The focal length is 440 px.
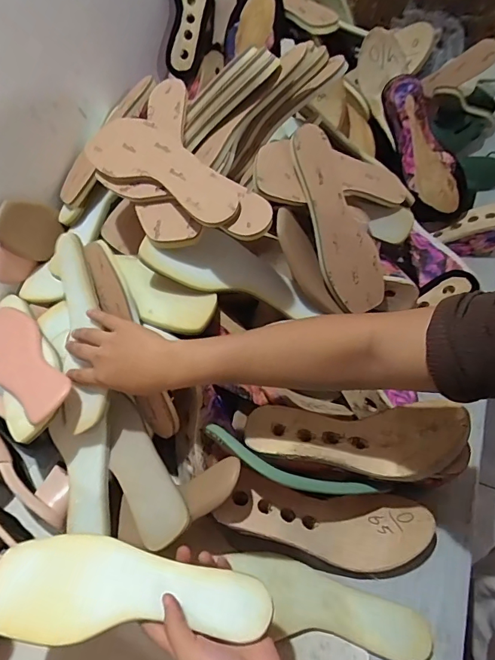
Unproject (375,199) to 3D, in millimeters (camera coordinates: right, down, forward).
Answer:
(175, -178, 605)

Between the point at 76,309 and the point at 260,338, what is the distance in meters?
0.253

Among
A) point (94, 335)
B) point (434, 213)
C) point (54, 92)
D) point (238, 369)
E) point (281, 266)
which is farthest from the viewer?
point (434, 213)

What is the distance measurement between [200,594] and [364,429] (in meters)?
0.244

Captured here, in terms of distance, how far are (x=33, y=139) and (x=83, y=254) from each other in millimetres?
235

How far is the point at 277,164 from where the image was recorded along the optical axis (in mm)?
524

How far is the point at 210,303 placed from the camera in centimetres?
51.7

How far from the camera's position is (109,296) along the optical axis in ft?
1.675

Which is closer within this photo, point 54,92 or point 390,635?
point 390,635

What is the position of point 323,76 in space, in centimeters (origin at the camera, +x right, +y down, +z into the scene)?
(9.3, -31.2, 54.4)

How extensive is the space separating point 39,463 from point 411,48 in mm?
889

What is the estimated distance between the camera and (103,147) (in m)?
0.541

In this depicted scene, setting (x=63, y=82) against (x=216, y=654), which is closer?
(x=216, y=654)

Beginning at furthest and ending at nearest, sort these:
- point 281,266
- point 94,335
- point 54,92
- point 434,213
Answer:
point 434,213 → point 54,92 → point 281,266 → point 94,335

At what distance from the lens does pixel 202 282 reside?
51.7 cm

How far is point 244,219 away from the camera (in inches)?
18.16

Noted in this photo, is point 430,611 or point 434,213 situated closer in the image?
point 430,611

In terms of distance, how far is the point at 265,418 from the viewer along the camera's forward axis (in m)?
0.513

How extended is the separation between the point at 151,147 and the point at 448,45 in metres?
0.846

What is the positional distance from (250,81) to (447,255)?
1.286 feet

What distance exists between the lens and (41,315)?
2.083 feet

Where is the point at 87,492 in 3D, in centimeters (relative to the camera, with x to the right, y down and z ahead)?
(-18.3, 18.6, 50.6)

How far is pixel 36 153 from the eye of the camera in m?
0.636
